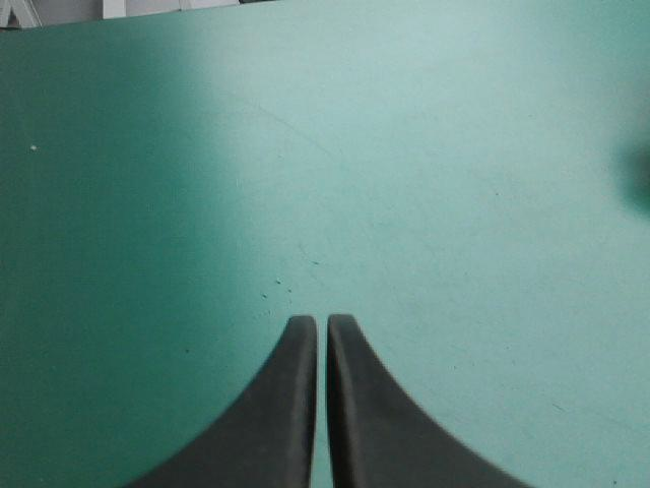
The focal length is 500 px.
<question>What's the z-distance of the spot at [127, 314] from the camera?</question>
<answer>around 31.9 cm</answer>
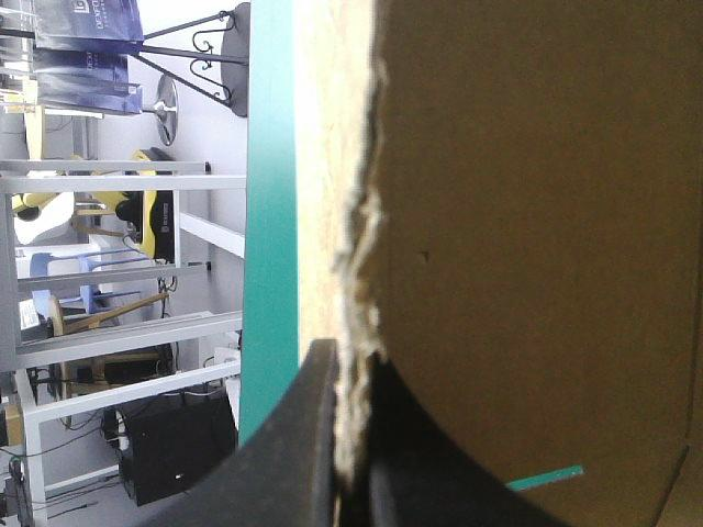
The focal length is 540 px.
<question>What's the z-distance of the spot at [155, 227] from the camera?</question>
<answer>around 332.4 cm</answer>
